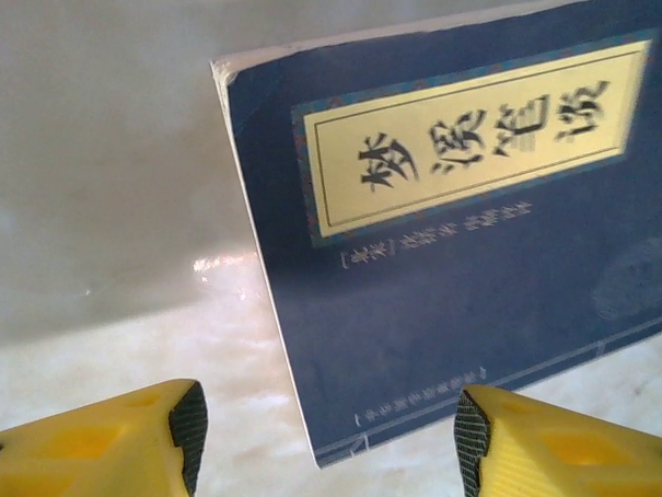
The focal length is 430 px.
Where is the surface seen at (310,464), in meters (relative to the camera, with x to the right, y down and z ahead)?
(-0.008, 0.078, 0.155)

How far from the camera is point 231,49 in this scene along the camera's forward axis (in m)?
0.092

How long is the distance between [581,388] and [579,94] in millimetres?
137

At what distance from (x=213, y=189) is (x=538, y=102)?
83mm

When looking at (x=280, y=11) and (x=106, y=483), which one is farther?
(x=280, y=11)

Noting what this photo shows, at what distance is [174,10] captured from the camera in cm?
8.6

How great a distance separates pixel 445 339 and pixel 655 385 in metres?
0.146

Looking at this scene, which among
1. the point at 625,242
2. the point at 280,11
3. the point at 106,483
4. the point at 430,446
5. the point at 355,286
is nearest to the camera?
the point at 106,483

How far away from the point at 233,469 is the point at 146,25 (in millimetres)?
133

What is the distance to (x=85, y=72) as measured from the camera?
0.280ft

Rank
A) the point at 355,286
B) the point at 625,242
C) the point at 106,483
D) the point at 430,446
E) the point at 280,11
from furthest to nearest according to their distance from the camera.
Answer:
the point at 430,446
the point at 625,242
the point at 355,286
the point at 280,11
the point at 106,483

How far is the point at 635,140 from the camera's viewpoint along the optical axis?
0.124 meters

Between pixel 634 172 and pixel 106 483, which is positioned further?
pixel 634 172

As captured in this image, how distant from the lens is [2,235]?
0.093 meters

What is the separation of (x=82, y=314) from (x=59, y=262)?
1.5cm

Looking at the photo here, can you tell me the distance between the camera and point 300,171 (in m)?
0.096

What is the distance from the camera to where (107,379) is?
0.380ft

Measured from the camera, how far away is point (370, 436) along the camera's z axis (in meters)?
0.146

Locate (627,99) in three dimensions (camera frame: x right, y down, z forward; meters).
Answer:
(0.080, -0.040, 0.116)

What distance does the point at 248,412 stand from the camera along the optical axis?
13.6 centimetres

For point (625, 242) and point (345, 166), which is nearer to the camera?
point (345, 166)

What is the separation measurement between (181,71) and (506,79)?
2.91 inches

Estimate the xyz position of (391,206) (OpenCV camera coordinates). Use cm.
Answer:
(1.5, -1.1, 10.8)
